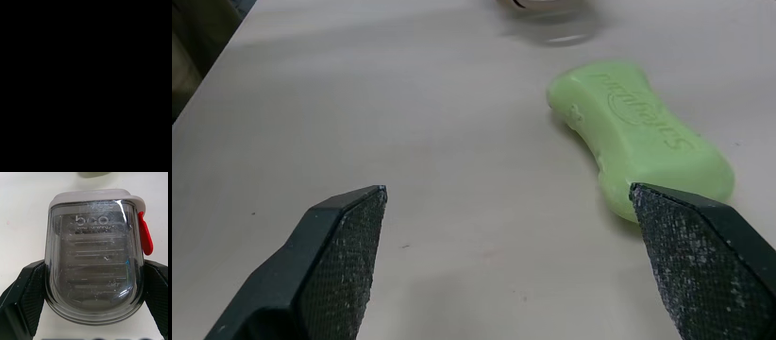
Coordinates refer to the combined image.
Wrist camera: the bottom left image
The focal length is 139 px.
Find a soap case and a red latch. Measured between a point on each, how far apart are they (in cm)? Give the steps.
Soap case: at (94, 273), depth ≈ 8.2 cm
Red latch: at (145, 237), depth ≈ 9.6 cm
Offset in the image plane ≈ 4.4 cm
Depth offset = 9.6 - 8.2 = 1.4 cm
Total distance = sqrt(offset in the image plane^2 + depth offset^2) = sqrt(4.4^2 + 1.4^2) = 4.6 cm
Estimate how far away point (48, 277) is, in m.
0.085
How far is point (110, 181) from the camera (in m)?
0.166
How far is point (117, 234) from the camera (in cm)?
8.7
